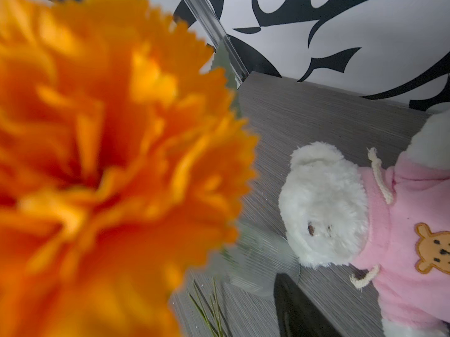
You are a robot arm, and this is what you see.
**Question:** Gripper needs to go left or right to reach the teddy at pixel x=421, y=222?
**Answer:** right

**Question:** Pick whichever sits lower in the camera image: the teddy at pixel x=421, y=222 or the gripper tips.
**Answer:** the gripper tips

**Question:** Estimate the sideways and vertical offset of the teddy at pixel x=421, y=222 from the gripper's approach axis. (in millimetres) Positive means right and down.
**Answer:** (175, 32)

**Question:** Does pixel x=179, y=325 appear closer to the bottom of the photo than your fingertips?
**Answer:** yes

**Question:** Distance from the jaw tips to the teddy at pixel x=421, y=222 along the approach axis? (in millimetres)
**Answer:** 75

